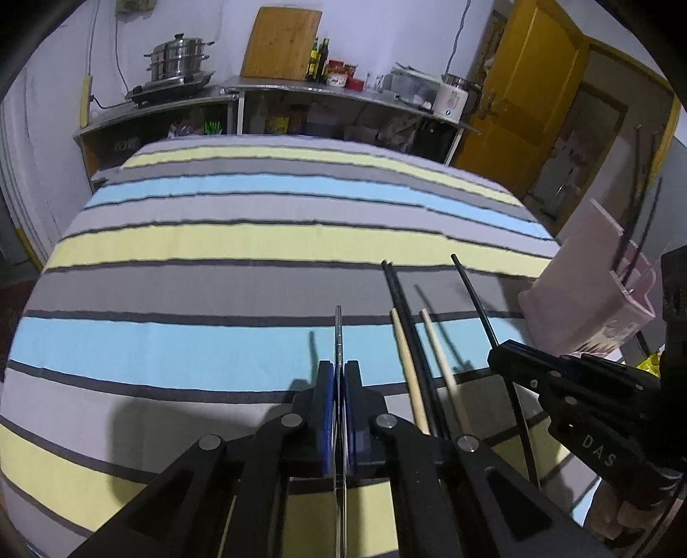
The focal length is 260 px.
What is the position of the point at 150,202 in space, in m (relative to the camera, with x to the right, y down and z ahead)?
(-0.205, -0.105, 0.215)

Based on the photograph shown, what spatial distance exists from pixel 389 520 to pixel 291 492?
0.056 meters

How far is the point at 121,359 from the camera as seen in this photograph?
122 millimetres

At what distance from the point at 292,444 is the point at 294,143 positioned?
41.6cm

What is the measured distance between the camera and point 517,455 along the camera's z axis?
0.134 metres

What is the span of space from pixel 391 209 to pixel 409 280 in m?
0.107

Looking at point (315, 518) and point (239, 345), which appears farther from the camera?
point (239, 345)

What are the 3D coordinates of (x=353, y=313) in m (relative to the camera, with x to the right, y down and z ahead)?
(0.009, 0.009, 0.184)

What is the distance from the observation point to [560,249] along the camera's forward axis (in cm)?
18.6

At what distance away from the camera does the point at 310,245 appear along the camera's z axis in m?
0.216

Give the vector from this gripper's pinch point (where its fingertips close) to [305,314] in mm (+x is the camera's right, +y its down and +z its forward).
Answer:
(-23, -25, 45)

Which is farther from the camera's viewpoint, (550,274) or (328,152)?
(328,152)

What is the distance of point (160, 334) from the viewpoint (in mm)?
141

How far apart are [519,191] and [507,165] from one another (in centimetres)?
34.7

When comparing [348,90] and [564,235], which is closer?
[348,90]

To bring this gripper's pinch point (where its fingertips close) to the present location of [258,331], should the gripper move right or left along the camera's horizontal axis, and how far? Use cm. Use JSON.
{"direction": "left", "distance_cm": 5.2}

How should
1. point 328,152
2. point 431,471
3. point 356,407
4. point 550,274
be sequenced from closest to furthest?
point 431,471 → point 356,407 → point 550,274 → point 328,152

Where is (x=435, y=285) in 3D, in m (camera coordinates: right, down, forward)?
(0.081, -0.012, 0.219)

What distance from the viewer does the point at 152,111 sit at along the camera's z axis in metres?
0.579

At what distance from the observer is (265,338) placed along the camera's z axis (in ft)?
0.520

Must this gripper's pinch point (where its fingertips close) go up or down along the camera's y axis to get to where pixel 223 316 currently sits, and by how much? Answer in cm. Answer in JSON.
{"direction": "up", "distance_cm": 2.4}

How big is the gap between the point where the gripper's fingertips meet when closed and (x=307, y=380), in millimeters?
29

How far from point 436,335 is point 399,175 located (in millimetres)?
269

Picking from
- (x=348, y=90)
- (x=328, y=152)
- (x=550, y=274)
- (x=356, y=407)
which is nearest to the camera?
(x=356, y=407)

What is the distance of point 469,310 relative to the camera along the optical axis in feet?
0.689

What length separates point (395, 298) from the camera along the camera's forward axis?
0.656ft

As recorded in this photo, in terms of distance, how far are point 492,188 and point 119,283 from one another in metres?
0.621
